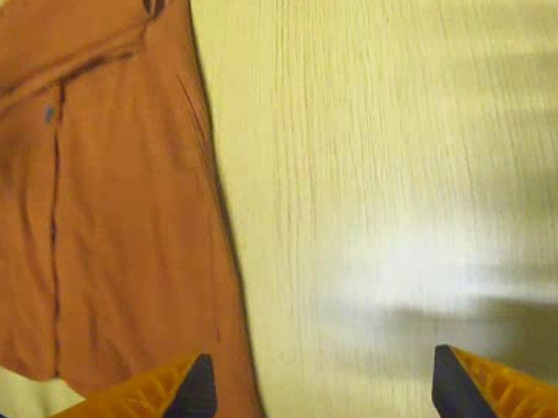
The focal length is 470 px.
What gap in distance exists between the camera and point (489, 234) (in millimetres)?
233

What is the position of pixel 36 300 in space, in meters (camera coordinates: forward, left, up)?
(0.403, 0.236, -0.108)

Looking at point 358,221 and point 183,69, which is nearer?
point 358,221

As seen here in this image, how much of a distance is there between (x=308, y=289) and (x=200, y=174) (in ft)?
0.393

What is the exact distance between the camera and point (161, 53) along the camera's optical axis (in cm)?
36.4

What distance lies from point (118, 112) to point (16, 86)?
7.77 inches

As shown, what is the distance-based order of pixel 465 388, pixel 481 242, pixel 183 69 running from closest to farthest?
1. pixel 465 388
2. pixel 481 242
3. pixel 183 69

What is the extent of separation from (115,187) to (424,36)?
0.892 feet

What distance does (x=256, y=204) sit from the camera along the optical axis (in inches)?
12.13

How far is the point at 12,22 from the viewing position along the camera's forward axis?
0.528m

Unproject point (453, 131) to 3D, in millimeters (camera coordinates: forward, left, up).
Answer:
(249, -100, 49)

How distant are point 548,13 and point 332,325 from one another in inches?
9.99

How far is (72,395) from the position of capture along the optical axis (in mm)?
386

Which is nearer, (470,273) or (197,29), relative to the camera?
(470,273)

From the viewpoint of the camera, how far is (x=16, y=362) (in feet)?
1.360

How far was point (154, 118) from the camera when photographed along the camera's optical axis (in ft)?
1.184

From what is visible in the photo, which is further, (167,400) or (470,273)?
(470,273)

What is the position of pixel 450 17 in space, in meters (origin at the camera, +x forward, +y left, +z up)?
(0.256, -0.108, 0.136)

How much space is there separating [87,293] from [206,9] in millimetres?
295

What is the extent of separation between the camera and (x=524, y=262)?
0.221 meters

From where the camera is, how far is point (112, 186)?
371 millimetres

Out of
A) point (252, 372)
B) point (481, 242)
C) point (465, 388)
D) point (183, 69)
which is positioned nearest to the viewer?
point (465, 388)

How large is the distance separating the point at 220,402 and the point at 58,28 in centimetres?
44.8
